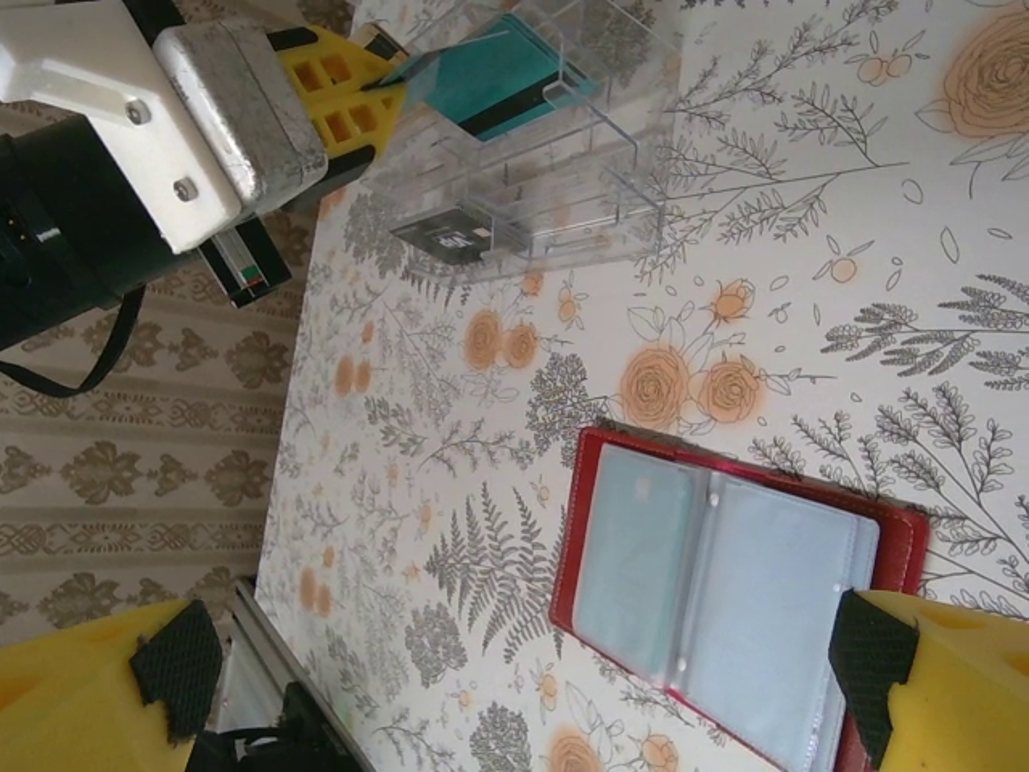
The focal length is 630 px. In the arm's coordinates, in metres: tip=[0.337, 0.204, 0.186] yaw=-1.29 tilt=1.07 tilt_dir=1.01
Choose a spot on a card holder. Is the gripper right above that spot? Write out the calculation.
Card holder: at (724, 587)
Going straight down, the gripper lands at: (941, 581)
Gap right in the picture ≈ -0.076 m
Gap up in the picture ≈ -0.002 m
Picture right, in the arm's axes = (cos(yaw), sin(yaw)) = (cos(-1.29), sin(-1.29)) = (0.277, -0.961)
Picture up, in the arm's axes = (-sin(yaw), cos(yaw)) = (0.961, 0.277)
Move = gap right * picture right + gap up * picture up = -0.076 * (0.277, -0.961) + (-0.002) * (0.961, 0.277) = (-0.023, 0.072) m
Target = tip + move = (0.337, 0.204) + (-0.023, 0.072) = (0.314, 0.276) m
Distance to move = sqrt((-0.023)^2 + 0.072^2) = 0.076 m
Lined up (within 0.02 m)? 0.076 >= 0.02, so no
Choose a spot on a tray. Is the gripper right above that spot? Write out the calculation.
Tray: at (547, 200)
Going straight down, the gripper lands at: (941, 581)
Gap right in the picture ≈ -0.169 m
Gap up in the picture ≈ 0.218 m
Picture right, in the arm's axes = (cos(yaw), sin(yaw)) = (cos(-1.29), sin(-1.29)) = (0.277, -0.961)
Picture up, in the arm's axes = (-sin(yaw), cos(yaw)) = (0.961, 0.277)
Move = gap right * picture right + gap up * picture up = -0.169 * (0.277, -0.961) + 0.218 * (0.961, 0.277) = (0.163, 0.223) m
Target = tip + move = (0.337, 0.204) + (0.163, 0.223) = (0.500, 0.427) m
Distance to move = sqrt(0.163^2 + 0.223^2) = 0.276 m
Lined up (within 0.02 m)? 0.276 >= 0.02, so no
